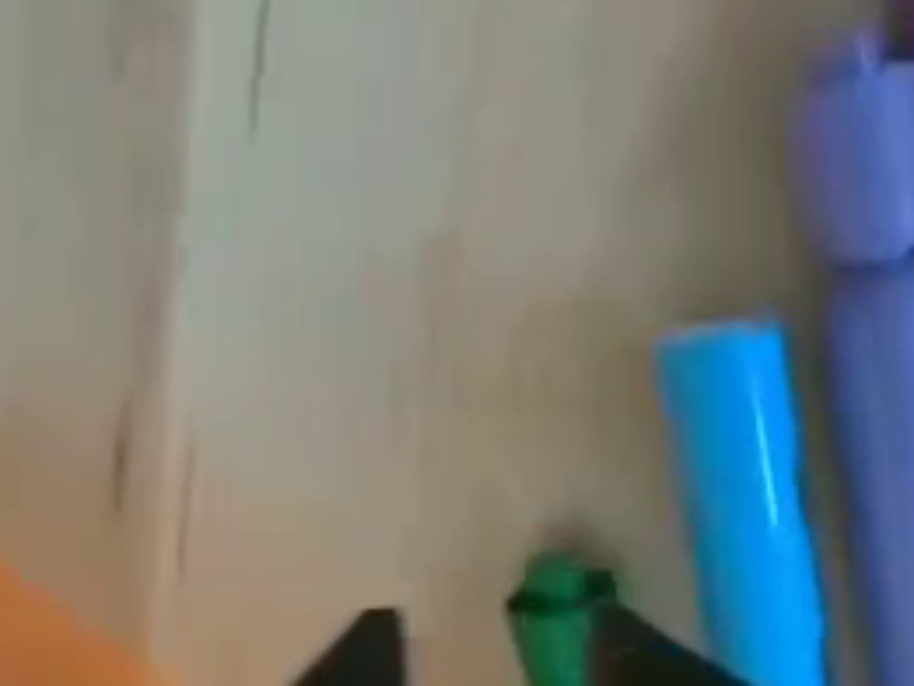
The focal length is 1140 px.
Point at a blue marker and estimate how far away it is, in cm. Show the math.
Position in the image: (737, 442)
Opposite edges: (692, 537), (803, 522)
Apparent size = √((803 − 692)² + (537 − 522)²) = 112 px
True size ≈ 1.6 cm
Distance = focal length × true size / apparent size = 1140 × 1.6 / 112 = 16.3 cm
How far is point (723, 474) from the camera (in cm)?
16.2
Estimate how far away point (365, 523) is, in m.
0.19
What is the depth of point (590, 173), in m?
0.17
